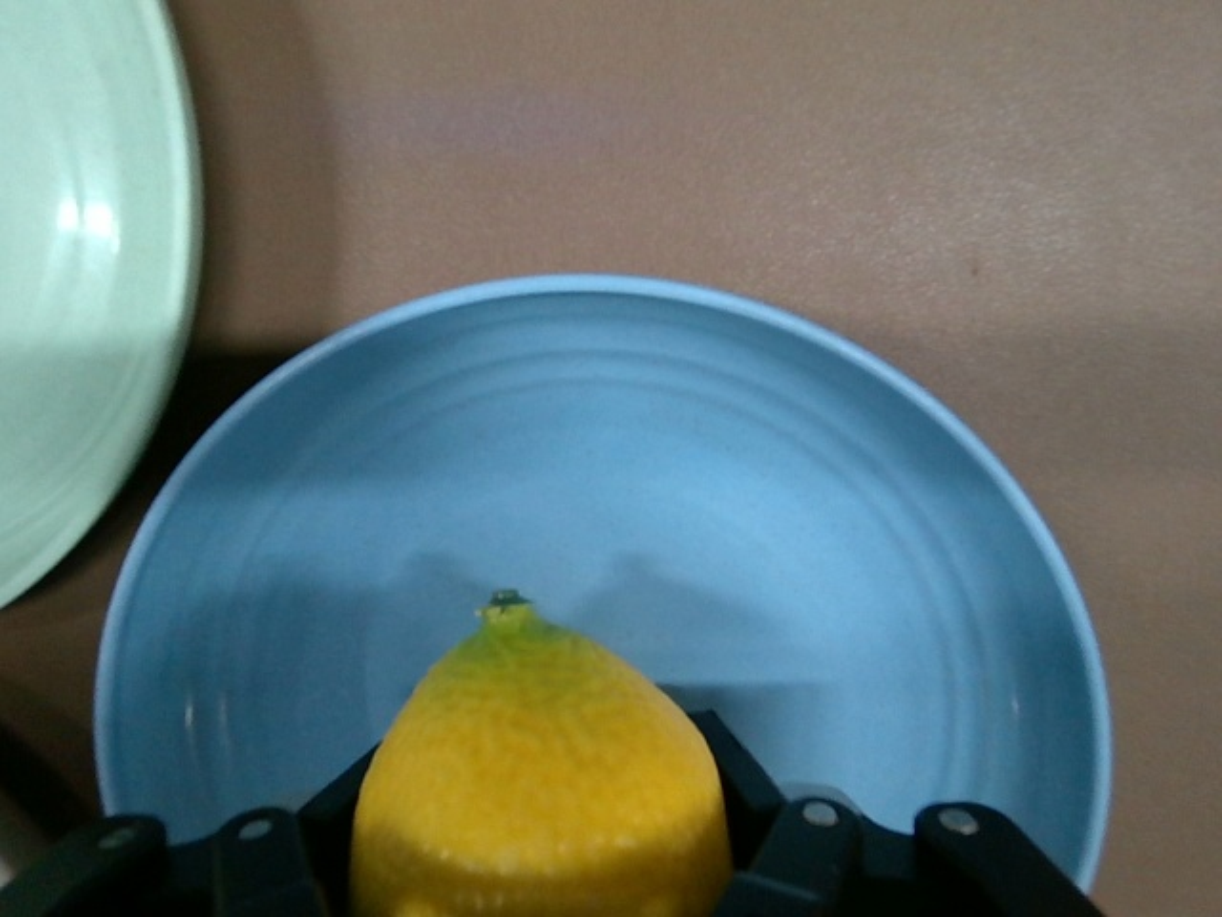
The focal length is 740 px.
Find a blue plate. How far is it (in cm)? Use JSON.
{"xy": [711, 486], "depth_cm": 15.1}
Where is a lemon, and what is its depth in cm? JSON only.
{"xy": [541, 784], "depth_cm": 9.7}
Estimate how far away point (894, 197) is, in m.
0.146
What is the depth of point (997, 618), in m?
0.144
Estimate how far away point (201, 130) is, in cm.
15.0
